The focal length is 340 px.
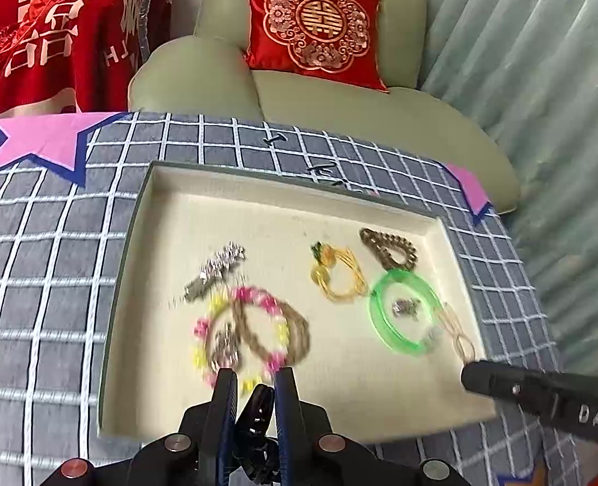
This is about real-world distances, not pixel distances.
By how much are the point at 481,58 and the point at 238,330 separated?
1.214 meters

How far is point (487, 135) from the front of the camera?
890 mm

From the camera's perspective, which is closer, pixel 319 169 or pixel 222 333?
pixel 222 333

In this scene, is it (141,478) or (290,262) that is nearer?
(141,478)

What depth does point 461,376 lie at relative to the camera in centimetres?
17.7

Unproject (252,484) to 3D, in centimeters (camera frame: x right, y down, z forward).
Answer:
(-2.5, 14.4, 16.3)

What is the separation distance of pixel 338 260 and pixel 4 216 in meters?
0.302

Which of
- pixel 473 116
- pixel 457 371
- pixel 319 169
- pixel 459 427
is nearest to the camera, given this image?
pixel 459 427

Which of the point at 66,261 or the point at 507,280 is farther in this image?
the point at 507,280

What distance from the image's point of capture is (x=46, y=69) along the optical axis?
0.501 m

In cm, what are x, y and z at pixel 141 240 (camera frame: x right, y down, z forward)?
(-11.7, -0.4, 23.3)

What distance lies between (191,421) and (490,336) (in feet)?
1.105

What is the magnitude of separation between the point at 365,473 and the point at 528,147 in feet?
3.546

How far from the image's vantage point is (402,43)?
99.0 centimetres

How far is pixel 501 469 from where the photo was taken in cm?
22.0

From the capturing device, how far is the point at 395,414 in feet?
0.728

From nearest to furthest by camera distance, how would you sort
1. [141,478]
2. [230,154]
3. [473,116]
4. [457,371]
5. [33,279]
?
1. [141,478]
2. [33,279]
3. [457,371]
4. [230,154]
5. [473,116]

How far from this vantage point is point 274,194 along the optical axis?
299mm

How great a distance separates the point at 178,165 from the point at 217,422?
22.9 centimetres

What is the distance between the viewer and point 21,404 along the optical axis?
0.451 feet

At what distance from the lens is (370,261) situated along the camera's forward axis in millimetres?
306

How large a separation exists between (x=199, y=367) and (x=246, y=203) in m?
0.156

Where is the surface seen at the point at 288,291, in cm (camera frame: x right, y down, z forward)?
(-0.8, 3.7, 25.5)
